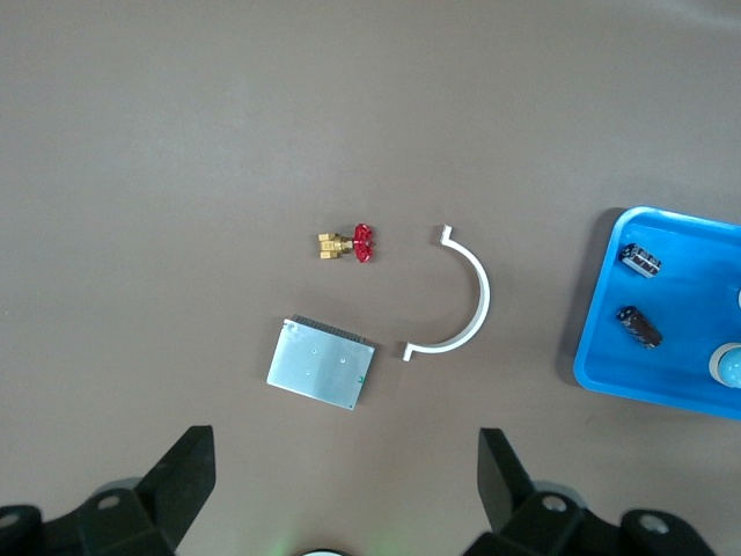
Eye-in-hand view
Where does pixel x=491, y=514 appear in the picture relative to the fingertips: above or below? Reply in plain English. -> Pixel x=491, y=514 appears below the fingertips in the picture.
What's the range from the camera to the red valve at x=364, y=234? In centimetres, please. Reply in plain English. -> 59.4 cm or so.
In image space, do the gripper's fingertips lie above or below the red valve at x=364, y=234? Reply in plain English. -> In the 2D image, the gripper's fingertips are below the red valve at x=364, y=234.
